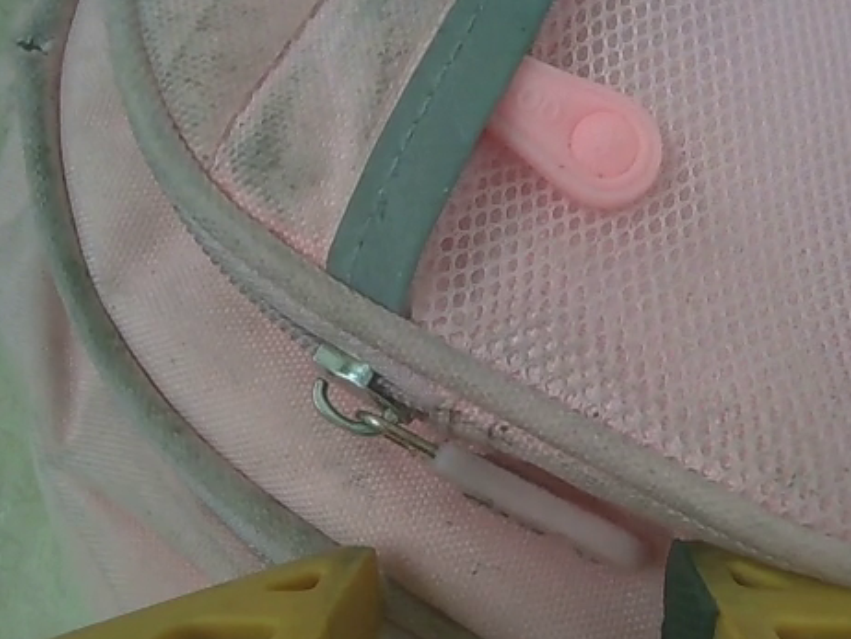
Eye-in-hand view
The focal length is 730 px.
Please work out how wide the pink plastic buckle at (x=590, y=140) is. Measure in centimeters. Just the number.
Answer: 1.4
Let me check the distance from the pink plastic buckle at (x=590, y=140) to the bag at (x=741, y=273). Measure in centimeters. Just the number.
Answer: 2.6
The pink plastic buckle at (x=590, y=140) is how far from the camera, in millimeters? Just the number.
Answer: 89
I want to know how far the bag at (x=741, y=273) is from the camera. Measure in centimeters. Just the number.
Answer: 9.4
